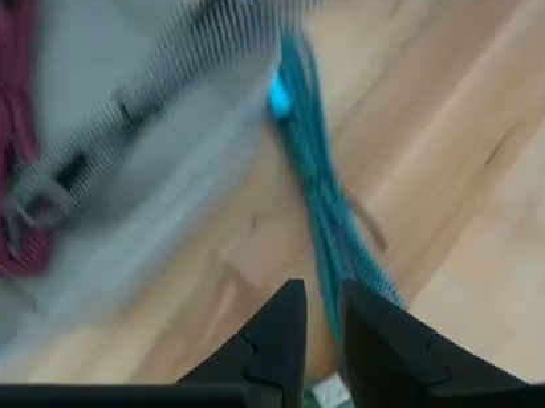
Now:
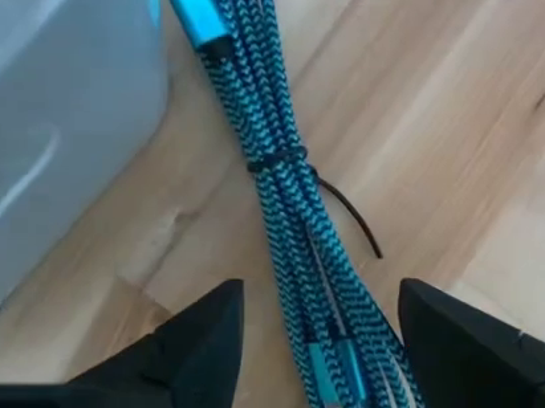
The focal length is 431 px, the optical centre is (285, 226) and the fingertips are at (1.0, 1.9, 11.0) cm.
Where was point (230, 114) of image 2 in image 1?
[292, 154]
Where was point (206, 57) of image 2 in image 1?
[280, 124]
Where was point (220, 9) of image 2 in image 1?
[290, 98]
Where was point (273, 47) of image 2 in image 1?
[320, 119]
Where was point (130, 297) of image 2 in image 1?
[221, 266]
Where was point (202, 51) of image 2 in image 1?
[278, 117]
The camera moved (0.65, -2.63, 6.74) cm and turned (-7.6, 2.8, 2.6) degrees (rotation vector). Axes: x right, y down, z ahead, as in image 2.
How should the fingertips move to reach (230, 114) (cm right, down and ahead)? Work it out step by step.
In image 1: (292, 154)
Lens distortion: small
With the camera's turn undone = (292, 154) rotated by (7.6, -2.8, -2.6) degrees = (266, 94)
Disparity in x = 266 - 230 = 36 px
Pixels from centre = 266 - 285 = -19 px
Depth = (focal length × move right - pixels from centre × move ahead) / disparity = (431 × 0.65 - (-19) × 6.74) / 36 = (280.15 - (-128.06)) / 36 = 408.21 / 36 = 11.3 cm
Right of the camera = (x - centre x) × depth / focal length = (230 - 285) × 11.3 / 431 = -1.4 cm
Down from the camera = (y - centre y) × depth / focal length = (114 - 226) × 11.3 / 431 = -2.9 cm
Offset = (right, down, depth) - fingertips = (-1.4, -2.9, 11.3) - (1.0, 1.9, 11.0) = (-2.4, -4.8, 0.3) cm
Between the fingers? no
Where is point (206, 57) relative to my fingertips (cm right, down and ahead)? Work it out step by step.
In image 1: (280, 124)
Lens distortion: small
With the camera's turn undone = (280, 124) rotated by (7.6, -2.8, -2.6) degrees = (252, 62)
Disparity in x = 252 - 206 = 46 px
Pixels from centre = 252 - 285 = -33 px
Depth = (focal length × move right - pixels from centre × move ahead) / disparity = (431 × 0.65 - (-33) × 6.74) / 46 = (280.15 - (-222.42)) / 46 = 502.57 / 46 = 10.9 cm
Right of the camera = (x - centre x) × depth / focal length = (206 - 285) × 10.9 / 431 = -2.0 cm
Down from the camera = (y - centre y) × depth / focal length = (57 - 226) × 10.9 / 431 = -4.3 cm
Offset = (right, down, depth) - fingertips = (-2.0, -4.3, 10.9) - (1.0, 1.9, 11.0) = (-3.0, -6.2, -0.1) cm
Between the fingers? no
